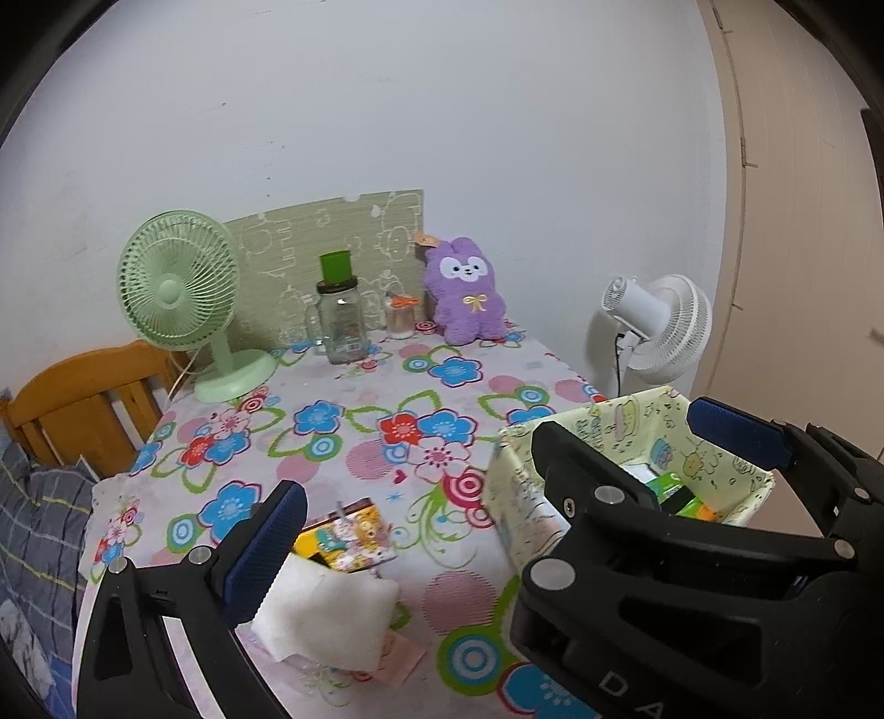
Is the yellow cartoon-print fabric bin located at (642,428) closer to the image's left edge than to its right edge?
no
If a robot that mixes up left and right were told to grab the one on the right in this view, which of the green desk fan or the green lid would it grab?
the green desk fan
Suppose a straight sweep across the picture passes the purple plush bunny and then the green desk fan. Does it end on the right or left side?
left
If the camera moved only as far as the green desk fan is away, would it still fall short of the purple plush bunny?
yes
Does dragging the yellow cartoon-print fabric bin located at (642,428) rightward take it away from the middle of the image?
yes
